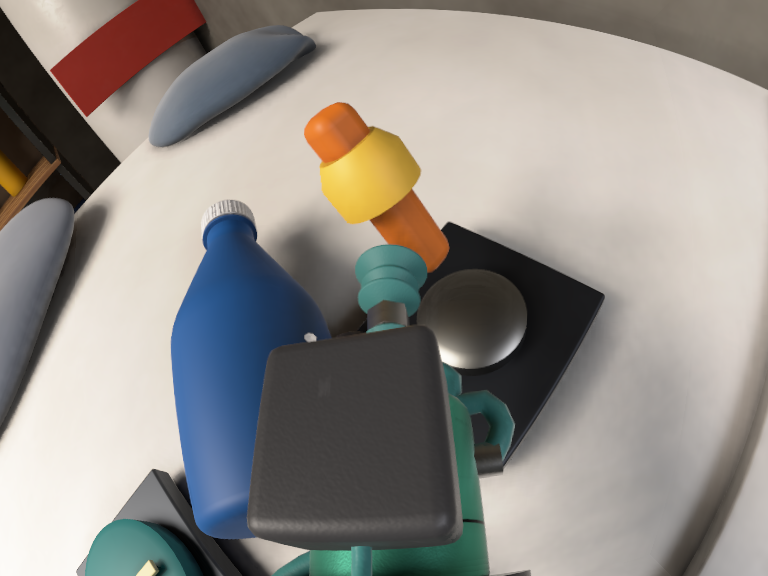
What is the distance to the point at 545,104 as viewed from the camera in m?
0.298

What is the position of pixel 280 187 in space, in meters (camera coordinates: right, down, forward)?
(-0.090, -0.088, 0.328)

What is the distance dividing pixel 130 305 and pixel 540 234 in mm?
342

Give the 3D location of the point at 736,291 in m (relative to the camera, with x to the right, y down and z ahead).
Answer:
(0.212, 0.002, 0.170)

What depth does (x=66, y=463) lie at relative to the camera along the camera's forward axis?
0.236 m

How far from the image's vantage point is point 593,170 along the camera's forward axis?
246 millimetres

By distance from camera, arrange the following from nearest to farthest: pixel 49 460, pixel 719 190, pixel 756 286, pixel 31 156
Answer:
pixel 756 286 < pixel 719 190 < pixel 49 460 < pixel 31 156

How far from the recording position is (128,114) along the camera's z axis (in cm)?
100.3

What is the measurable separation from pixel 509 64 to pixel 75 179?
1538 millimetres

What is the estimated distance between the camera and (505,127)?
0.293 metres

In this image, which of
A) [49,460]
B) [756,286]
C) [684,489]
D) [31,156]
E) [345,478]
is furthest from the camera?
[31,156]

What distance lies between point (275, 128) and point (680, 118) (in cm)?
40.0

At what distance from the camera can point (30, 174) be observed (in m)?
1.148

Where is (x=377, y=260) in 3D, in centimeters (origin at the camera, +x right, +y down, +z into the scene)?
(-0.2, -0.9, 12.8)

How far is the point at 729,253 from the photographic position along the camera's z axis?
183 mm

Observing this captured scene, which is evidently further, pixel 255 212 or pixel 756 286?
pixel 255 212

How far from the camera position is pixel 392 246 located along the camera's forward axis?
0.414 ft

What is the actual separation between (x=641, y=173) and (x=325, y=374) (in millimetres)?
275

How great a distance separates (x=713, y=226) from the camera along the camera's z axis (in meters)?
0.195

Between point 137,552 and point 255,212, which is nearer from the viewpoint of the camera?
point 137,552

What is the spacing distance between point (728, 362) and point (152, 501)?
0.337 m

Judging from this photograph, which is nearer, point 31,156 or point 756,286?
point 756,286

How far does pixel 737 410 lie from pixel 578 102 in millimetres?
272
